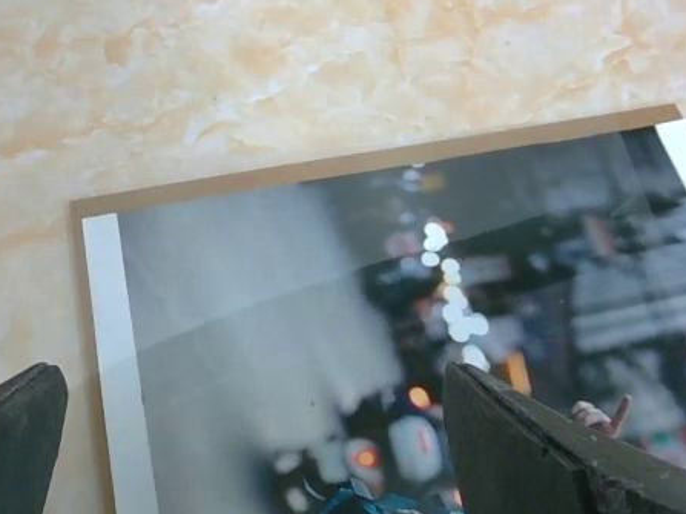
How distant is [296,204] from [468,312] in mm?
91

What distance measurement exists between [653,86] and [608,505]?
33.6 centimetres

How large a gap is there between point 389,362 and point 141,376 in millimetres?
104

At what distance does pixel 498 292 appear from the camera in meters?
0.305

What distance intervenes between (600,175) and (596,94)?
0.052 m

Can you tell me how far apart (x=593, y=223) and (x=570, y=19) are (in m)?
0.128

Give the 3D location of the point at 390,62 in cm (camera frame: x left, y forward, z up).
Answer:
(-2.3, 35.8, 10.1)

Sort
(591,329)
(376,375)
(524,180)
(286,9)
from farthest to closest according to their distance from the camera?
(286,9) > (524,180) > (591,329) > (376,375)

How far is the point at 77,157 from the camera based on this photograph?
31.0cm

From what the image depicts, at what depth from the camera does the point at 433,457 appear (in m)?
0.269

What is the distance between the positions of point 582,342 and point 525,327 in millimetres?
25

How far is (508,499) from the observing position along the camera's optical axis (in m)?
0.115

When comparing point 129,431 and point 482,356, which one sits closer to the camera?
point 129,431

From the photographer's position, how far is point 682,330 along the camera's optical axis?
308 millimetres

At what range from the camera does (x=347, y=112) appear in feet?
1.120

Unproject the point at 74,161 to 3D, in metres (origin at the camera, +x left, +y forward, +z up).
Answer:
(0.130, 0.308, 0.046)

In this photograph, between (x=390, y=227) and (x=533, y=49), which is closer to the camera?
(x=390, y=227)

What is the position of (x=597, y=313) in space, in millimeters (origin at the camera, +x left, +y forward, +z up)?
(-110, 307, -25)

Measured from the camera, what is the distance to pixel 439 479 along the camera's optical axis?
266 mm

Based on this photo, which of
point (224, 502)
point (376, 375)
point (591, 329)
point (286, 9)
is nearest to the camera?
point (224, 502)

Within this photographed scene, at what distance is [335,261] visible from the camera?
11.80 inches

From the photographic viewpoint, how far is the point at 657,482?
3.45 inches

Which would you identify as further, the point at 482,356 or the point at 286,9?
the point at 286,9
